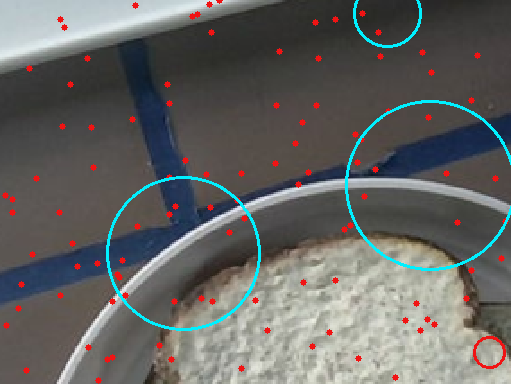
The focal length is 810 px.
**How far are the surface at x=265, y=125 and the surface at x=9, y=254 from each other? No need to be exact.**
0.09 m

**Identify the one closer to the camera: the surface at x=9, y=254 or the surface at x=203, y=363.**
the surface at x=203, y=363

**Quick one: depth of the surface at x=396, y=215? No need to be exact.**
0.23 m

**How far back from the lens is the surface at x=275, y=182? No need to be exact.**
0.26 m

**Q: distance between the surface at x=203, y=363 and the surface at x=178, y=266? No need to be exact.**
0.03 m

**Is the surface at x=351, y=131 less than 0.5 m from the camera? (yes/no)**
yes

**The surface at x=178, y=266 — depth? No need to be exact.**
0.23 m

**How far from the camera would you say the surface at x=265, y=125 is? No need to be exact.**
0.26 m

